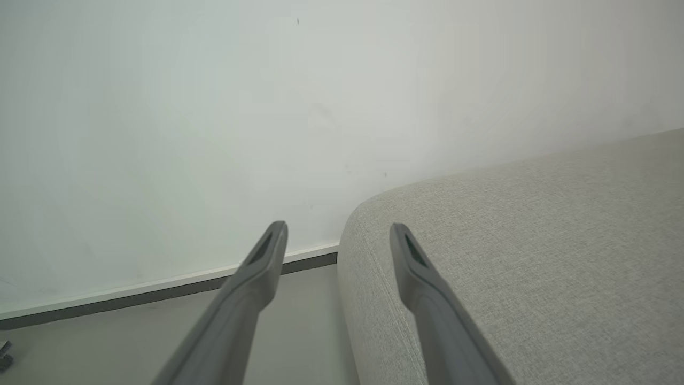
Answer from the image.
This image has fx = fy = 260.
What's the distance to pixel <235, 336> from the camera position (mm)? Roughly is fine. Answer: 66 millimetres, roughly.
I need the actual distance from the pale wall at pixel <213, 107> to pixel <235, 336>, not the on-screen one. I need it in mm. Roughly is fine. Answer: About 555 millimetres, straight-line.
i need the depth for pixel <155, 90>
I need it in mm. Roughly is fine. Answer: 483 millimetres, roughly.
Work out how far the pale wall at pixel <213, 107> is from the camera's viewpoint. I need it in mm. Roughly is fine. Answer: Estimated at 514 millimetres.
